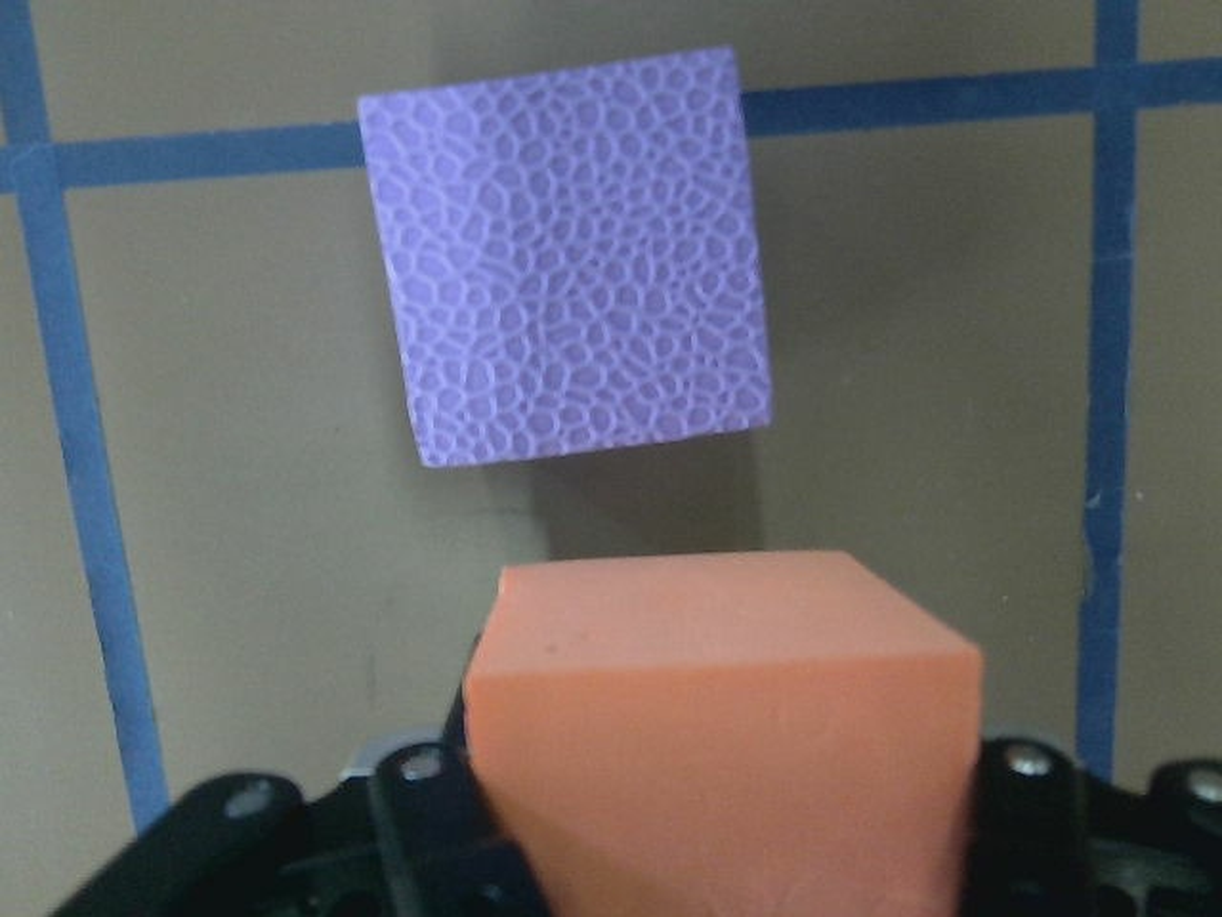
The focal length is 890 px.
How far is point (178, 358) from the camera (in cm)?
20.3
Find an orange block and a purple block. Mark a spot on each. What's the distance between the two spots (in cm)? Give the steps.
Orange block: pixel (720, 736), depth ≈ 10.5 cm
Purple block: pixel (569, 258), depth ≈ 13.8 cm
Gap across the image ≈ 6.6 cm
Depth gap = 13.8 - 10.5 = 3.3 cm
Total distance = sqrt(gap across the image^2 + depth gap^2) = sqrt(6.6^2 + 3.3^2) = 7.4 cm
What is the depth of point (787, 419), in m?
0.210
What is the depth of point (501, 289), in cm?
13.9
